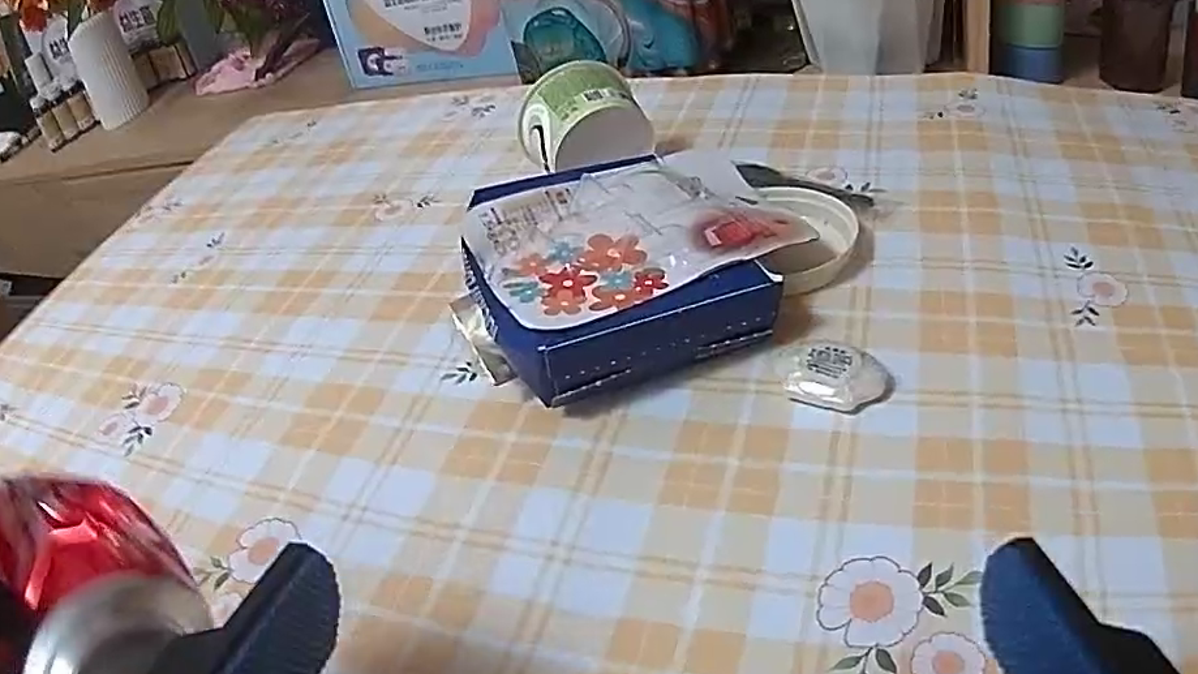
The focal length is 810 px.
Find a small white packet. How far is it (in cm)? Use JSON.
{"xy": [836, 380], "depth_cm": 35.0}
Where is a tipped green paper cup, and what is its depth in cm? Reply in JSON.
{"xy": [579, 119], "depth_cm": 47.9}
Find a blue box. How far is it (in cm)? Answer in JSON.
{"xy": [638, 327], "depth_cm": 35.0}
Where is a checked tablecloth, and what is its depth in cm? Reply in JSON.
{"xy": [1185, 340], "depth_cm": 34.8}
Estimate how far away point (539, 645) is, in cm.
28.2
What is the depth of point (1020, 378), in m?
0.35
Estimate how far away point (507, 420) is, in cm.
38.0
